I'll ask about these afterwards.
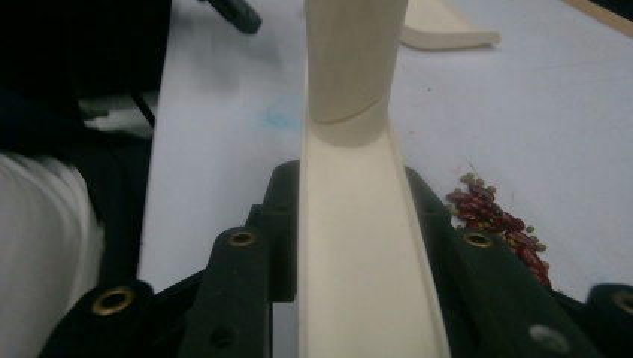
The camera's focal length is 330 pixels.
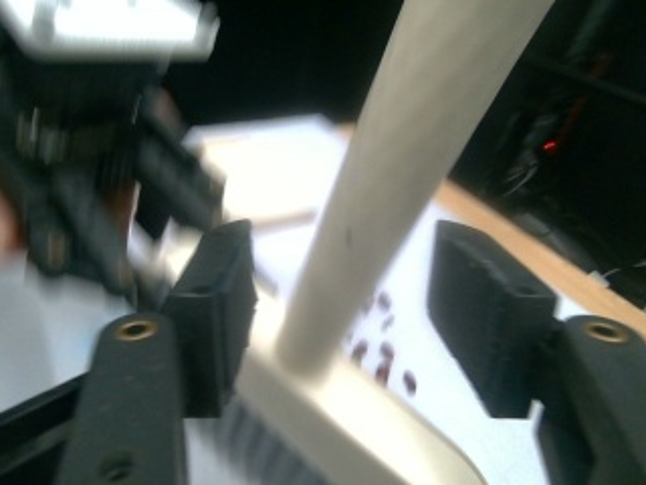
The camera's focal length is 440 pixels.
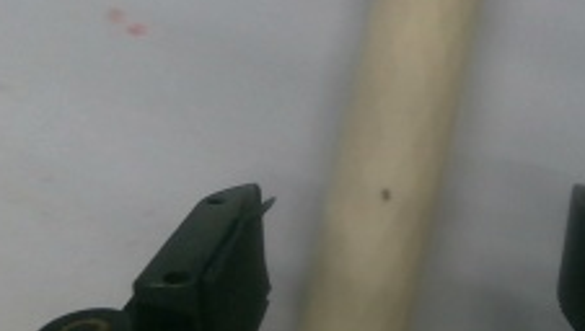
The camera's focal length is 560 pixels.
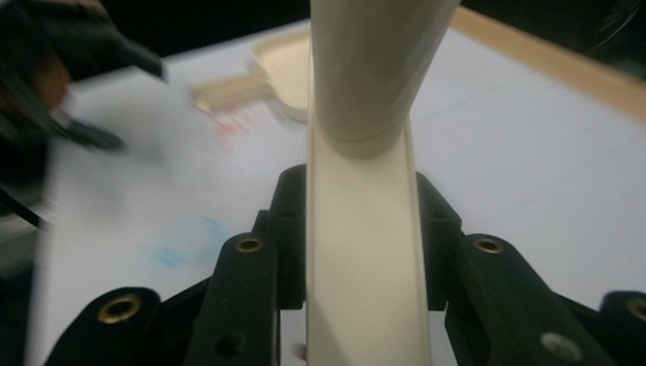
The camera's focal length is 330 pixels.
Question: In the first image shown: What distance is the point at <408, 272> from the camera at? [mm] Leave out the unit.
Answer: 71

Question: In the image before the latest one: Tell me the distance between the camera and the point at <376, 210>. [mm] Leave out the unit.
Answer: 107

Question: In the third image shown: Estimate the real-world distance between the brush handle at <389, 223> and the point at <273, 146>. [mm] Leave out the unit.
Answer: 34

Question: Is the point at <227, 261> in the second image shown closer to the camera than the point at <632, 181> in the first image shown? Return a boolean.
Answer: True

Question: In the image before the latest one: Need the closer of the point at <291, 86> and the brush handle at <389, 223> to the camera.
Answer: brush handle at <389, 223>

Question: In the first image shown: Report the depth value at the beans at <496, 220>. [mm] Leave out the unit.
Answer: 183

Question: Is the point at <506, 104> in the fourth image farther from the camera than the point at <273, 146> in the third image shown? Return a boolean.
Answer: True

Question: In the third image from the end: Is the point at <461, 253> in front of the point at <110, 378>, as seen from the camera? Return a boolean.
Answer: False

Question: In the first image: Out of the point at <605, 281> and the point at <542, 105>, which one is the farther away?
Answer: point at <542, 105>

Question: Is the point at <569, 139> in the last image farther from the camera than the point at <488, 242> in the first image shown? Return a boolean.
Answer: True

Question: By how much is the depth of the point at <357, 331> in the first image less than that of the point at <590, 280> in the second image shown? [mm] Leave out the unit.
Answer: 454

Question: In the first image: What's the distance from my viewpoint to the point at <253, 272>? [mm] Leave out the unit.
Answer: 62

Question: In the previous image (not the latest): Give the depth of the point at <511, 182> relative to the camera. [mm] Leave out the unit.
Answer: 119

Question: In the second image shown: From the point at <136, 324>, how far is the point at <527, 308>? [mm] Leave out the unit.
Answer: 61

